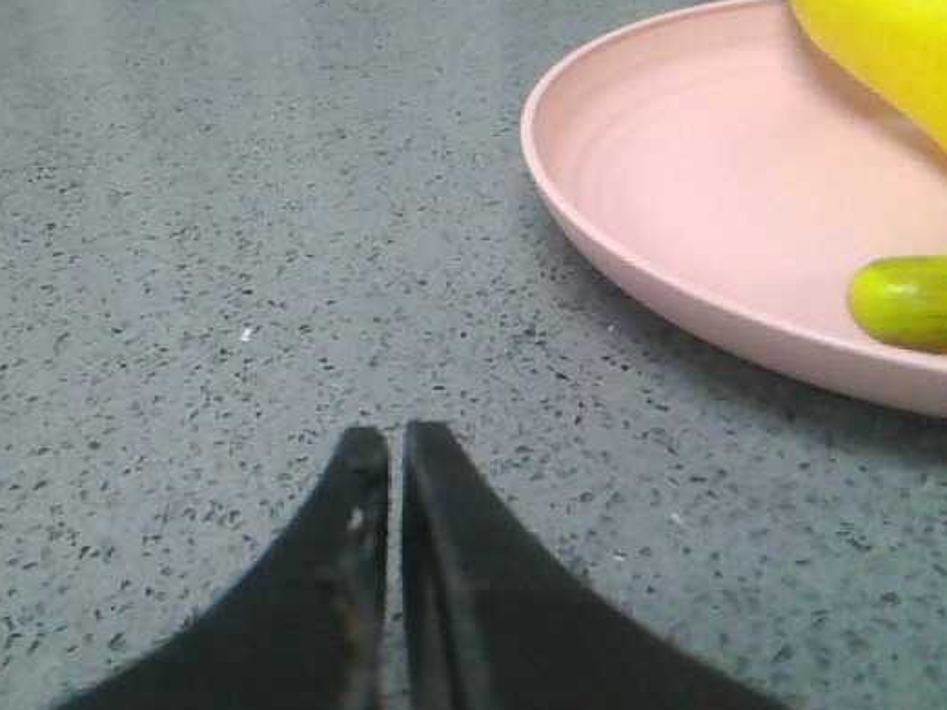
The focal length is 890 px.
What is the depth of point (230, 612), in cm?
6.9
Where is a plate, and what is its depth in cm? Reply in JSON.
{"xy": [712, 162], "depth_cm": 27.0}
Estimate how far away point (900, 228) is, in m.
0.236
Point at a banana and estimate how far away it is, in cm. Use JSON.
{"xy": [911, 299], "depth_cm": 15.9}
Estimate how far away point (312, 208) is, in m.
0.273
